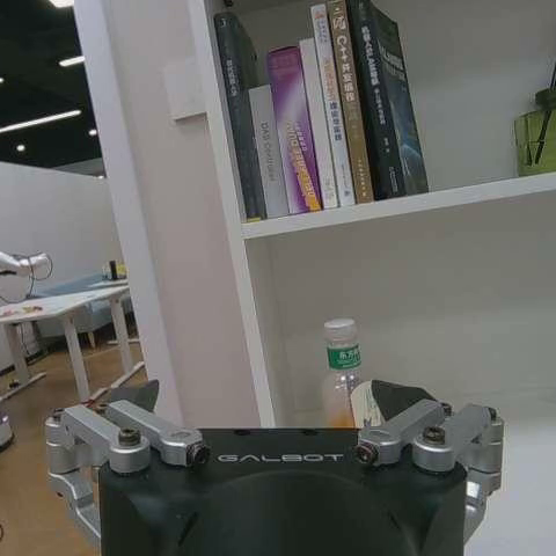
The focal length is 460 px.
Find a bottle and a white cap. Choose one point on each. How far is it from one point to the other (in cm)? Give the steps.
Bottle: at (342, 377), depth ≈ 57.2 cm
White cap: at (339, 329), depth ≈ 56.7 cm
Gap across the image ≈ 6.0 cm
Depth gap = 57.2 − 56.7 = 0.5 cm
Straight-line distance = √(gap across the image² + depth gap²) = √(6.0² + 0.5²) = 6.0 cm
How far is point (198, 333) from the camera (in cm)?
82.8
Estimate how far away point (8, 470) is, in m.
2.46
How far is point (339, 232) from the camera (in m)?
0.76
